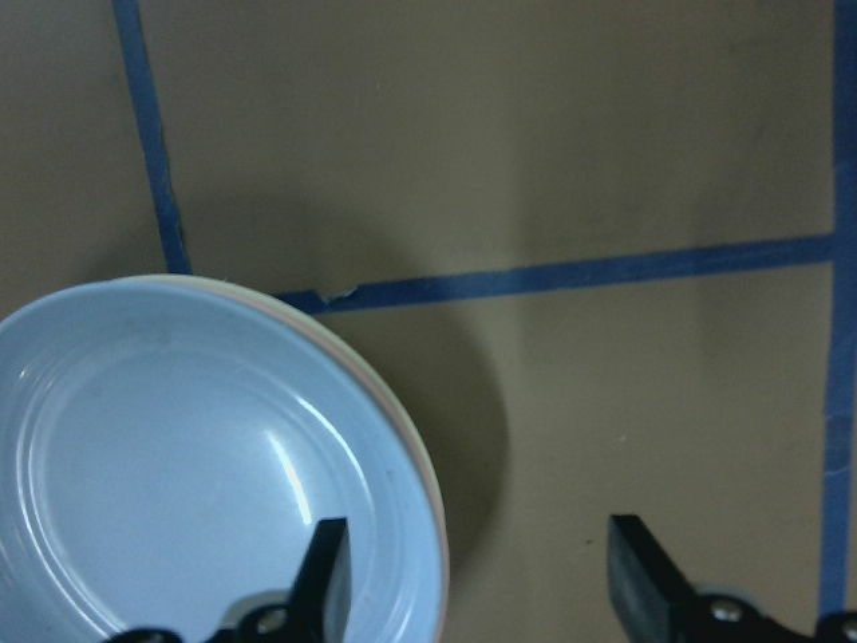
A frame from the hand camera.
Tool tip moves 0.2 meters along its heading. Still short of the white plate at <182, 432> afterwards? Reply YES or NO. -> NO.
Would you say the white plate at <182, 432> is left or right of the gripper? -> Left, that's it.
